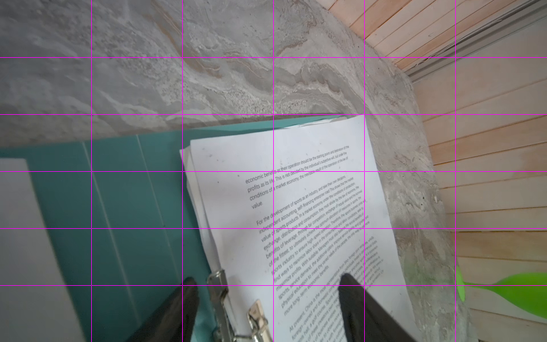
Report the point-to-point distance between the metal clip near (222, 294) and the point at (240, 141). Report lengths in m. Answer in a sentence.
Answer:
The direct distance between the metal clip near (222, 294) and the point at (240, 141) works out to 0.092 m.
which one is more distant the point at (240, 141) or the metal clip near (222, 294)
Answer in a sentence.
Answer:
Depth comparison of the point at (240, 141) and the metal clip near (222, 294): the farther is the point at (240, 141).
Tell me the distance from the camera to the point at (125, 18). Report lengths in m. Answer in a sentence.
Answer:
The point at (125, 18) sits 0.108 m from the camera.
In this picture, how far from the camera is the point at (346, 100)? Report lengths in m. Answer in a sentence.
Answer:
The camera is separated from the point at (346, 100) by 0.262 m.
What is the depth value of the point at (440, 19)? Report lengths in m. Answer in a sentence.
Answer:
The distance between the camera and the point at (440, 19) comes out to 0.403 m.
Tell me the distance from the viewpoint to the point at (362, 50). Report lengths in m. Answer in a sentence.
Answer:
The image puts the point at (362, 50) at a depth of 0.340 m.
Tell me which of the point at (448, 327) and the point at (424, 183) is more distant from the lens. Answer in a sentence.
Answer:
Of the point at (448, 327) and the point at (424, 183), the one with the larger depth is the point at (424, 183).
